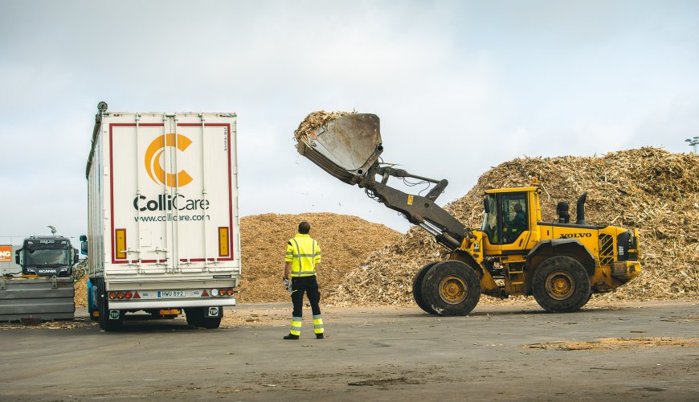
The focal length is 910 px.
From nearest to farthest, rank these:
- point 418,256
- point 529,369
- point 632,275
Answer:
point 529,369 → point 632,275 → point 418,256

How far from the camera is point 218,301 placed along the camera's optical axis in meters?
17.2

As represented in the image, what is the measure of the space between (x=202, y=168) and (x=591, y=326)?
8.01 metres

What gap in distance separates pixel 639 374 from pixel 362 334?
709cm

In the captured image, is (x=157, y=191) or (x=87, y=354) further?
(x=157, y=191)

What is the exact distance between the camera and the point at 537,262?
21859mm

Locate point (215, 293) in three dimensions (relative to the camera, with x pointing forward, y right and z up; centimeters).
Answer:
(1727, -255, -177)

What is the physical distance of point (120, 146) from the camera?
17.1 meters

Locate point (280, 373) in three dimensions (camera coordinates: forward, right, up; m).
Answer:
(10.32, -0.78, -1.96)

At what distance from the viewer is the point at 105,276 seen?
16719 millimetres

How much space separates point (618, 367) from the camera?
10.3m

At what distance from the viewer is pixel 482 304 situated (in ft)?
88.4

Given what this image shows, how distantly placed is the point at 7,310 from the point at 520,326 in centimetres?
1207

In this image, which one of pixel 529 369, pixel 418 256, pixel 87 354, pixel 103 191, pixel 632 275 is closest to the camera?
pixel 529 369

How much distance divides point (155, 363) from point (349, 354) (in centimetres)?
264

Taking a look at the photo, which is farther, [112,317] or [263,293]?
[263,293]

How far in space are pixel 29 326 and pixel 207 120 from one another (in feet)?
24.2

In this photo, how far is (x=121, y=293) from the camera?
1691 cm

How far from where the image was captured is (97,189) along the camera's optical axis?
18312 mm

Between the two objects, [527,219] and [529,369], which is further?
[527,219]

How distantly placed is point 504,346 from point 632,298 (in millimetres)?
14964

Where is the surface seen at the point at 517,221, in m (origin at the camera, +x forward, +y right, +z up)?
(22.03, 4.07, -0.50)

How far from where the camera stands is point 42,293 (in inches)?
851
